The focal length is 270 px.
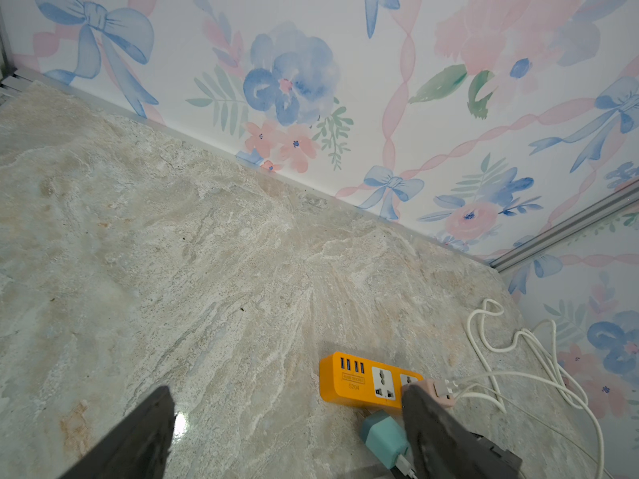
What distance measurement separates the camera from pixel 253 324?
1.091 ft

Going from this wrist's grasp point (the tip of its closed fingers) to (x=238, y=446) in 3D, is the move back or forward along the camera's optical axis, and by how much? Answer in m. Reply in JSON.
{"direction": "forward", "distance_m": 0.162}

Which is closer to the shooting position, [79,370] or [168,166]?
[79,370]

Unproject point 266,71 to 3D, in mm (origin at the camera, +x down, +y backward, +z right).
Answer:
(-247, -419, -86)

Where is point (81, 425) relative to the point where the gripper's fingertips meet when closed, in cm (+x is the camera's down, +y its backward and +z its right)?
(9.3, -10.5, -18.7)

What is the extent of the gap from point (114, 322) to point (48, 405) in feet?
0.247

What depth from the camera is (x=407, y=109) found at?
1.644 feet

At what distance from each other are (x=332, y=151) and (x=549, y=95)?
0.383 meters

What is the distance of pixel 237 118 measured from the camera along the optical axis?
46.4 cm

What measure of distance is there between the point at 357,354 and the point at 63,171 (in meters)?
0.453

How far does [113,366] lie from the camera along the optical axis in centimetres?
23.1

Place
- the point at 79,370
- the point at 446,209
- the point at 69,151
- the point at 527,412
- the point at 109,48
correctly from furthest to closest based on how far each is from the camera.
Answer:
the point at 446,209 → the point at 527,412 → the point at 109,48 → the point at 69,151 → the point at 79,370

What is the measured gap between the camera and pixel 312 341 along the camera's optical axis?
0.370 meters

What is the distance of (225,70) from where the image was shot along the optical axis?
1.338ft

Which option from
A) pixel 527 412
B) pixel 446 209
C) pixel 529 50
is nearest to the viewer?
pixel 529 50

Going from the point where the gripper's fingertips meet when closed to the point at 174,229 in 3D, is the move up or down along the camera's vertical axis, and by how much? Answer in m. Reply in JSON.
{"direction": "up", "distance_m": 0.064}

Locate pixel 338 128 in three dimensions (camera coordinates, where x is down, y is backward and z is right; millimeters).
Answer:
(-192, -507, 32)

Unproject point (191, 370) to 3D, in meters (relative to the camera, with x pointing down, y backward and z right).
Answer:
(0.129, -0.267, -0.135)

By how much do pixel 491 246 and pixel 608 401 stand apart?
1.261 feet

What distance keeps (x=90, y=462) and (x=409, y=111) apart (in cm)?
56.0

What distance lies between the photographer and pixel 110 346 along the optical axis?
9.32 inches

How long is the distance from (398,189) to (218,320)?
482 millimetres

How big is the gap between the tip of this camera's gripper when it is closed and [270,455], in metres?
0.237

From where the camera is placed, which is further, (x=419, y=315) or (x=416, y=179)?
(x=416, y=179)

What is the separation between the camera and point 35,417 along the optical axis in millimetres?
187

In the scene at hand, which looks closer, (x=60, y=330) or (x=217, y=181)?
(x=60, y=330)

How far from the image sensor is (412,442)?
0.092 m
